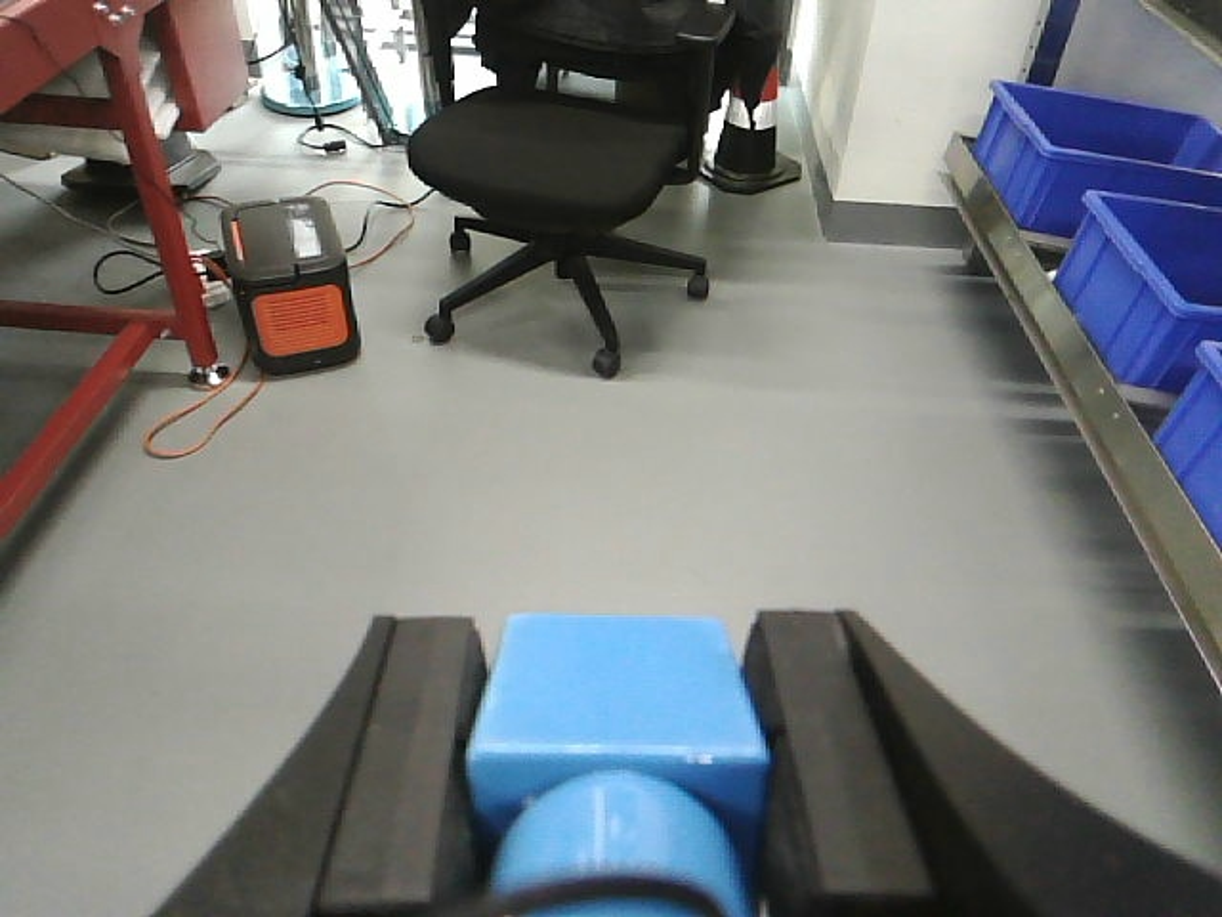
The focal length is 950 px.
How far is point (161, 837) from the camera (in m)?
1.196
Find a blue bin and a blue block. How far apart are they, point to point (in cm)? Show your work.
Blue bin: at (1138, 277), depth: about 139.0 cm
Blue block: at (592, 692), depth: about 9.9 cm
Gap in the image plane: about 81.6 cm
Depth gap = 139.0 - 9.9 = 129.1 cm
Straight-line distance = sqrt(gap in the image plane^2 + depth gap^2) = sqrt(81.6^2 + 129.1^2) = 152.7 cm
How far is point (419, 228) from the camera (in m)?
2.406
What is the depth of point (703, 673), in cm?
10.4
